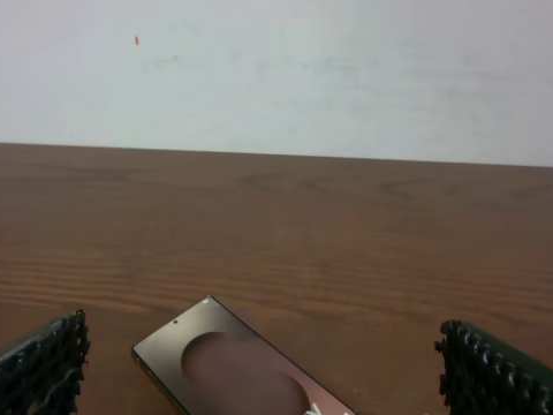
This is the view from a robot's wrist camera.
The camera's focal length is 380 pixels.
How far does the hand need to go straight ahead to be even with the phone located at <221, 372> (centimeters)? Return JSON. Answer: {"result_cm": 11.4}
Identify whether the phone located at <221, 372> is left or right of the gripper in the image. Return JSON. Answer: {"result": "left"}
